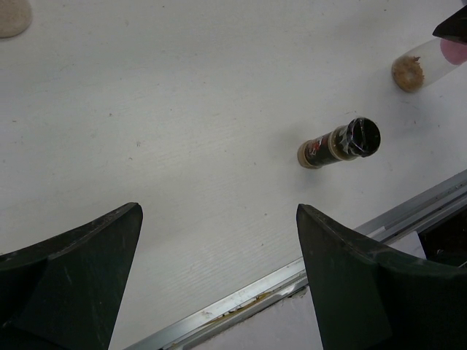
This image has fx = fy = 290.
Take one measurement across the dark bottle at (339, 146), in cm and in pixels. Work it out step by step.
Real size ≈ 3.5 cm
Opposite edges: (332, 131), (345, 160)
Size in pixels = sqrt((345 - 332)^2 + (160 - 131)^2) = 32 px
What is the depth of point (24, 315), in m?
0.067
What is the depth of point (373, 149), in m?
0.293
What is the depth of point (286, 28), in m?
0.411
